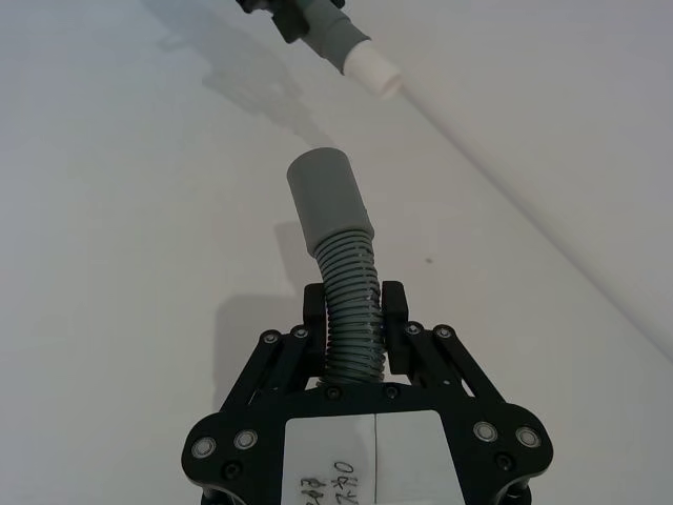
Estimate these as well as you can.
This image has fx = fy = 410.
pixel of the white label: (373, 453)
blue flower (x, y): Blue flower not visible
